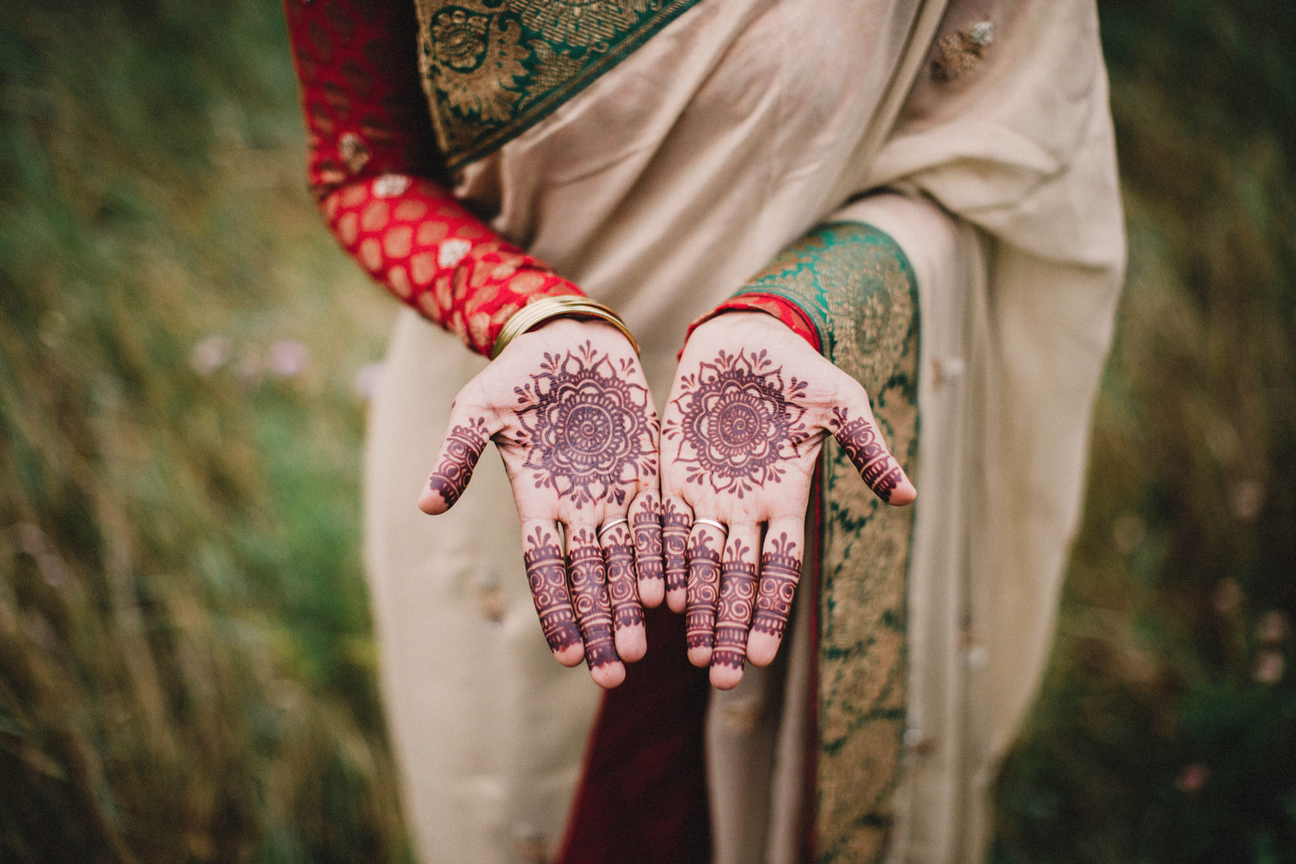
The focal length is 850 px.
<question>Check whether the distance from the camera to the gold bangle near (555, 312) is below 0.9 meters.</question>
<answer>Yes.</answer>
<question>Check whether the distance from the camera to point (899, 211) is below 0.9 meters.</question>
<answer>Yes.</answer>
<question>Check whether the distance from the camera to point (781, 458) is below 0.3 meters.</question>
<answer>No.</answer>
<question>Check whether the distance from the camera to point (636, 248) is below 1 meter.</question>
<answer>Yes.</answer>
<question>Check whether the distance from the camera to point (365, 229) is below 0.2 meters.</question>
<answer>No.</answer>
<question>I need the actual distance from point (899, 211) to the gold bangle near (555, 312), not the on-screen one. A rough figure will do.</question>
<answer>23 centimeters.</answer>
